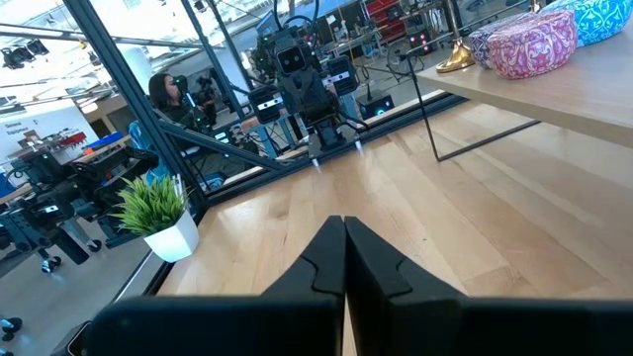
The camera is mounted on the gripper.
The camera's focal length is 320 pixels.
Input: what depth is the spot at (x=181, y=314) at
Answer in mm. Roughly is fine. Say it as you would aloud.
Output: Thirty-four millimetres.
Input: How far is the spot at (x=402, y=116) from me, looking through this camera? Answer in mm. Roughly is fine. Say it as you would aloud.
Output: Seven hundred seventy-six millimetres.
Input: Does the spot at (x=547, y=204) appear deeper in the image than the spot at (x=198, y=246)?
Output: No.
Input: Please determine how far apart the spot at (x=181, y=314) and the spot at (x=198, y=246) are. Answer in mm. Roughly is fine. Say it as you would aloud.
Output: Six hundred thirty millimetres.
Input: Please tell me whether the spot at (x=312, y=136) or the spot at (x=382, y=23) is farther from the camera.
Output: The spot at (x=382, y=23).
